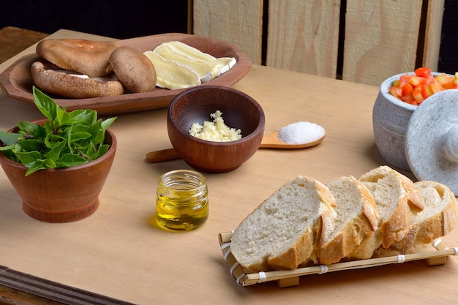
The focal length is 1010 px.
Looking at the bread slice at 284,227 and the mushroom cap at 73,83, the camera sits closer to the bread slice.
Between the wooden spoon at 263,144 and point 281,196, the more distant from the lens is the wooden spoon at 263,144.
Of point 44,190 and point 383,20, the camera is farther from point 383,20.
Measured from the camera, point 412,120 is 93.7 centimetres away.
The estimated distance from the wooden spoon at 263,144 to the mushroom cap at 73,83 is 20.0 centimetres.
